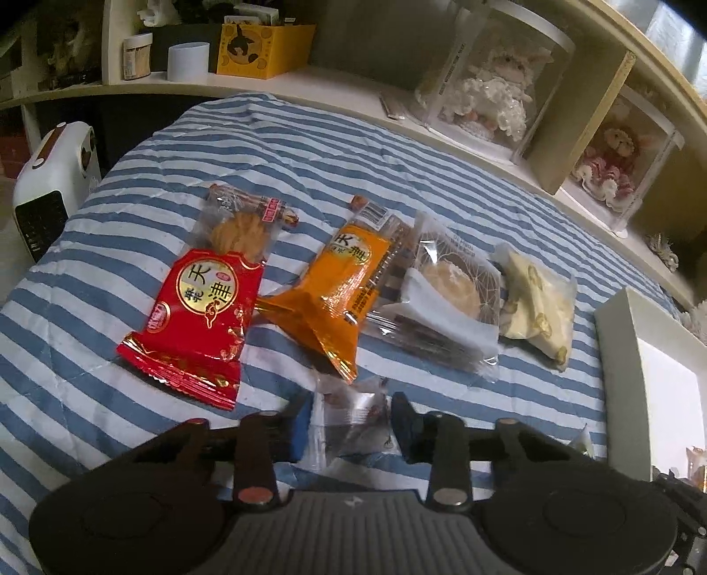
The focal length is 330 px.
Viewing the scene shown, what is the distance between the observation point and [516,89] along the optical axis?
1.025 feet

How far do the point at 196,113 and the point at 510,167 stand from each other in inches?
16.13

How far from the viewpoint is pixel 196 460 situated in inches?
2.88

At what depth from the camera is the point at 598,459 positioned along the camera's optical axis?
0.20 m

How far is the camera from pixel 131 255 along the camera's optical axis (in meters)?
0.16

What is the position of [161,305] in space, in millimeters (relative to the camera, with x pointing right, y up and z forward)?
(-88, 7, 133)

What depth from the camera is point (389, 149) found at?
1.013ft

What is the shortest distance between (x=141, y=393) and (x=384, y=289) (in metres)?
0.14

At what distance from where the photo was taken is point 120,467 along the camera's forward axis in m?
0.06

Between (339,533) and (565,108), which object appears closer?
(339,533)

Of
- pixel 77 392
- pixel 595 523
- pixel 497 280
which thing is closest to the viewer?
pixel 595 523

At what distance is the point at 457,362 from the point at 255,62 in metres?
0.48

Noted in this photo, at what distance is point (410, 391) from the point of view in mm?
183

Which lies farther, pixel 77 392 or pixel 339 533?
pixel 77 392

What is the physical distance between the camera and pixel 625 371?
0.21 m

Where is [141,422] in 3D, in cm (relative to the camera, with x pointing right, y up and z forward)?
(-9.9, -4.7, 12.5)

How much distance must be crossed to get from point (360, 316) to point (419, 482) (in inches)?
3.68

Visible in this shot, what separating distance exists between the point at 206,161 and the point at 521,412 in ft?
1.00

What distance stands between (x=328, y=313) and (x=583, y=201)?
474mm

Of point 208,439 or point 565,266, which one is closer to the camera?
point 208,439

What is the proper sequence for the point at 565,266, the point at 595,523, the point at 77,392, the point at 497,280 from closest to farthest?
the point at 595,523, the point at 77,392, the point at 497,280, the point at 565,266

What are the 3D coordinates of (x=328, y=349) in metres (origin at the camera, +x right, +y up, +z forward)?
(-0.012, -0.013, 0.161)

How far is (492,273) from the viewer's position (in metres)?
0.22
